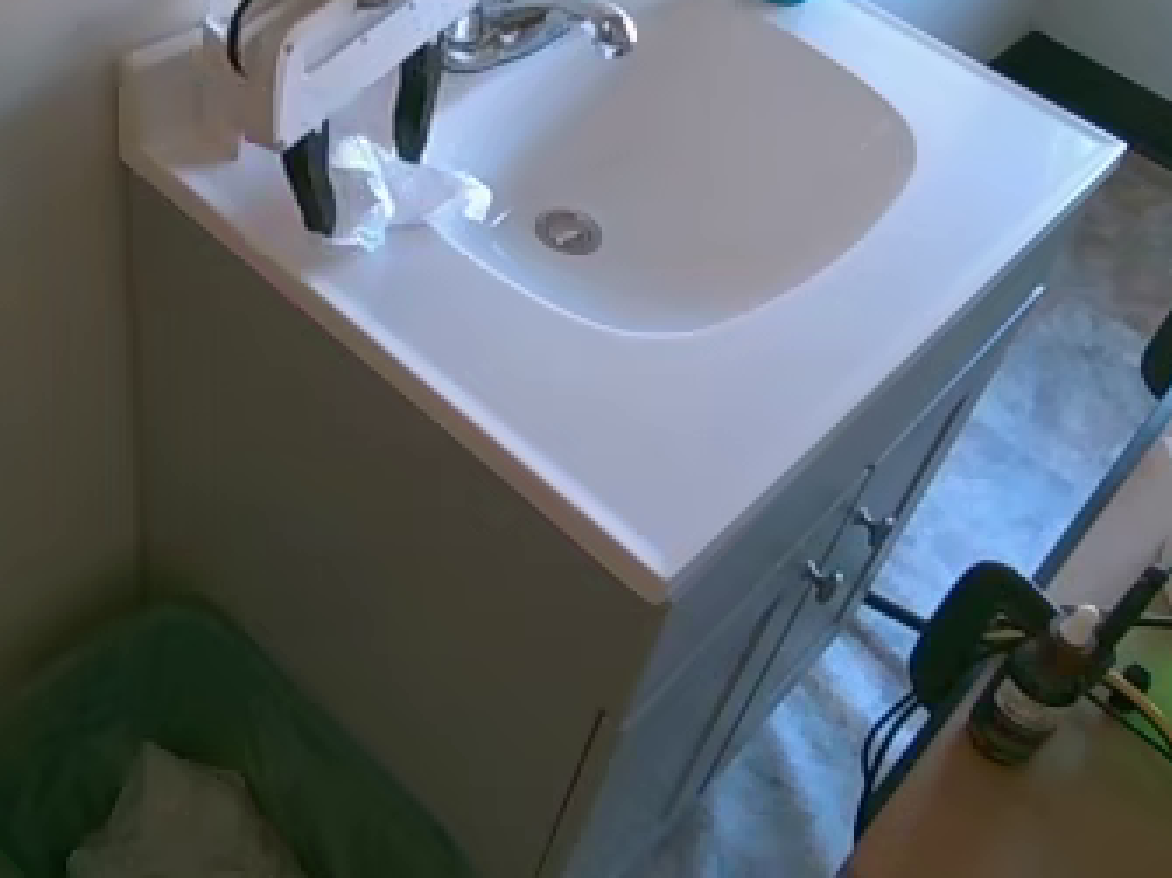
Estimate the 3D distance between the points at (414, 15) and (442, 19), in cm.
3.2
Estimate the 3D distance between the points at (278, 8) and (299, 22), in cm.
1.3
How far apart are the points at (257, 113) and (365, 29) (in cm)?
8.2
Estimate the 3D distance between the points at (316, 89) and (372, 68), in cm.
4.9
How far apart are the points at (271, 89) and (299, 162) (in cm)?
9.3
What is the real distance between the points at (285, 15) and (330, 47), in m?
0.045
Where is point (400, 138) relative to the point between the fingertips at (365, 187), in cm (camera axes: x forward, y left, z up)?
1.6, -2.1, 3.2
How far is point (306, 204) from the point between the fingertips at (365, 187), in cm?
5.3
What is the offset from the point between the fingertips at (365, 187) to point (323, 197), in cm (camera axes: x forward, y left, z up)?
-5.7, 2.1, -0.9
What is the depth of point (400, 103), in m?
0.870
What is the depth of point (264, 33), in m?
0.702
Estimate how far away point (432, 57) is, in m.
0.849
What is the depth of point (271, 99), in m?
0.718
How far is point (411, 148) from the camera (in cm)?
88.9
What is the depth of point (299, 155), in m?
0.796
